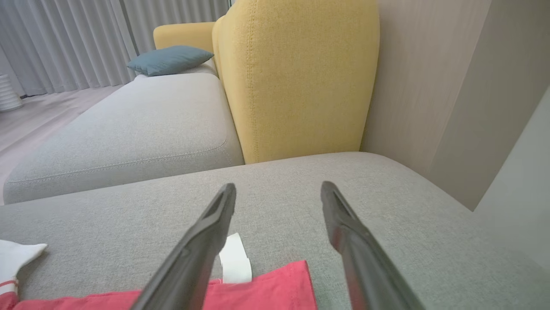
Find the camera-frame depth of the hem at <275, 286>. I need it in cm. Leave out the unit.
18.1
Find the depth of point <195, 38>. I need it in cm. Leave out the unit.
225.8
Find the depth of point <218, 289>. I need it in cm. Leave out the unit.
17.8
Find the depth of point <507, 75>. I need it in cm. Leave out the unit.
32.6
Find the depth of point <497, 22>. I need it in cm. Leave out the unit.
27.2
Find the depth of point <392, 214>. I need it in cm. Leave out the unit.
26.6
